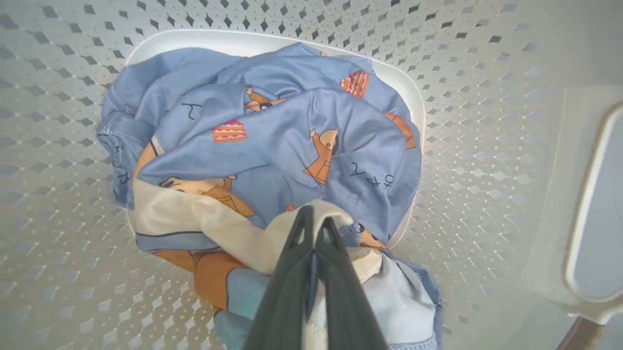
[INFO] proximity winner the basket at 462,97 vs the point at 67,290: the point at 67,290
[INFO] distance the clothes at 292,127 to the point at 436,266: 14.9 cm
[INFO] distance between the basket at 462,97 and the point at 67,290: 26.5 cm
